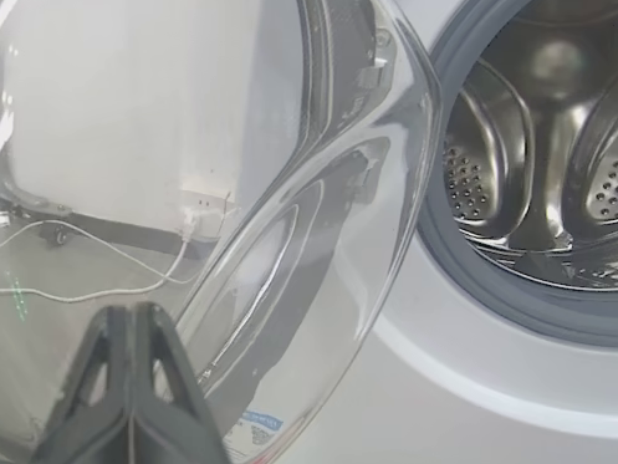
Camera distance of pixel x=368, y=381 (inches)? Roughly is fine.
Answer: 24 inches.
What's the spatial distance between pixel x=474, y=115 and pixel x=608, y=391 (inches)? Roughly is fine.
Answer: 16 inches.
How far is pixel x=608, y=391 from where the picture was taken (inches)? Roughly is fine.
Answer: 23 inches.
